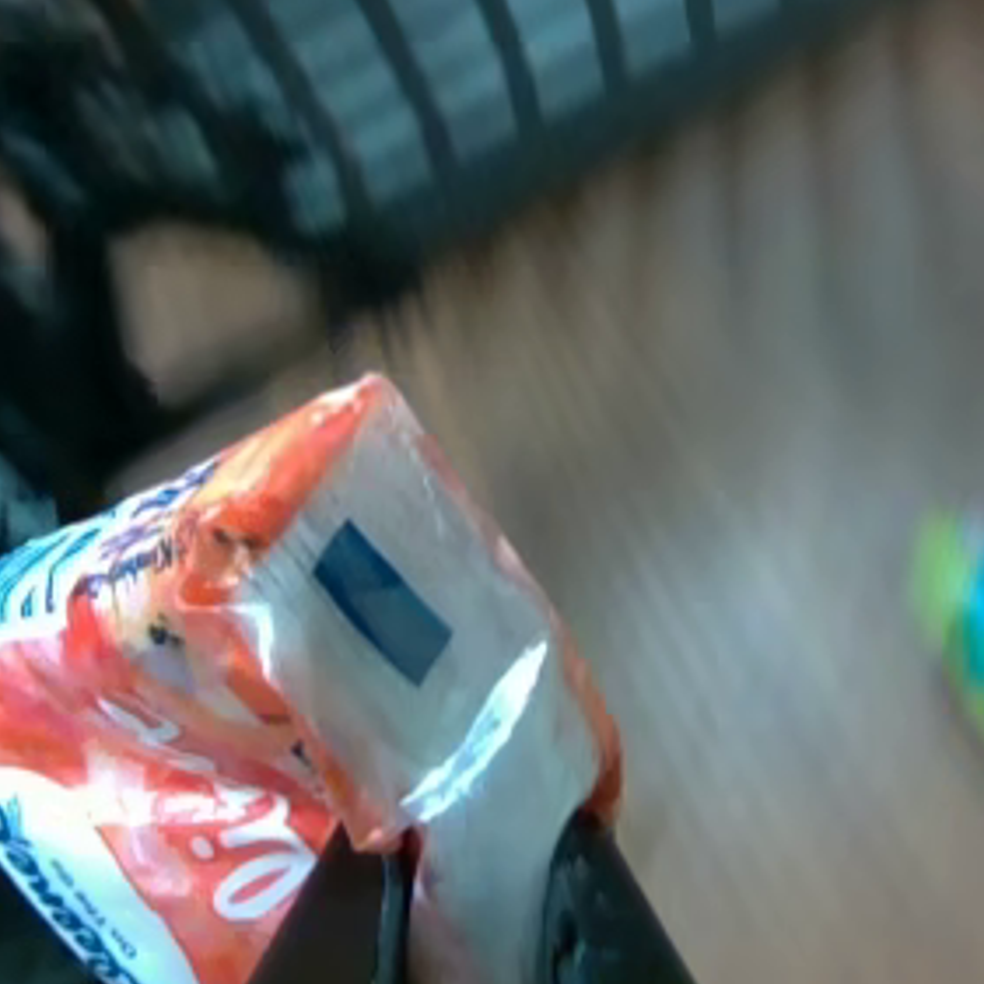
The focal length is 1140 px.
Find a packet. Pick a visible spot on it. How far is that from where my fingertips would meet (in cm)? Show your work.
Where the fingertips would meet: pixel (481, 861), depth ≈ 9.5 cm
Packet: pixel (264, 660), depth ≈ 7.6 cm
Forward = object depth - fingertip depth = 7.6 - 9.5 = -1.9 cm
Right of the fingertips ≈ -1.4 cm
Down from the fingertips ≈ -2.0 cm
Straight-line distance = sqrt(forward^2 + right^2 + down^2) = sqrt((-1.9)^2 + (-1.4)^2 + (-2.0)^2) = 3.1 cm
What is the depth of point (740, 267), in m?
0.38
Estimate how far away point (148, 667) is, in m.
0.08
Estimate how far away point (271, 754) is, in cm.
8.0
